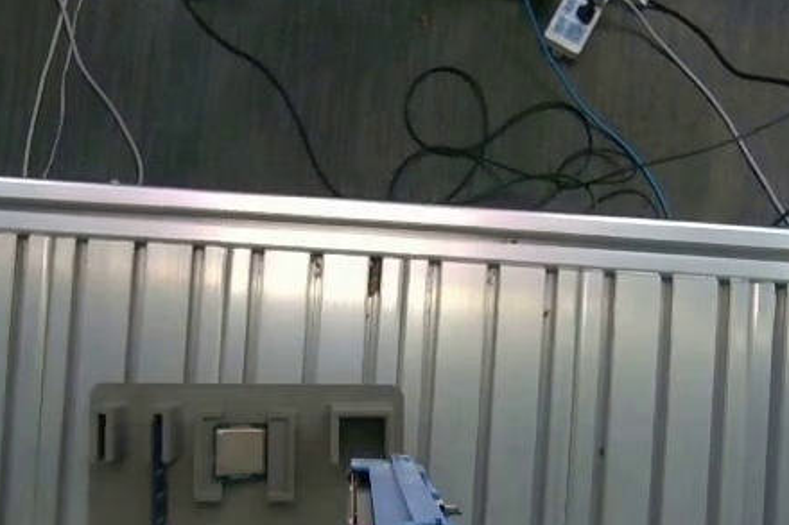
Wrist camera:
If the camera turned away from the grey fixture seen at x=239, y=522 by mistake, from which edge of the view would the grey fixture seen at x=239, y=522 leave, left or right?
left
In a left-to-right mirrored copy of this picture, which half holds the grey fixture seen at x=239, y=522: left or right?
right
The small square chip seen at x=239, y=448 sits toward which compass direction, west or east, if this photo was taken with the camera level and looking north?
west
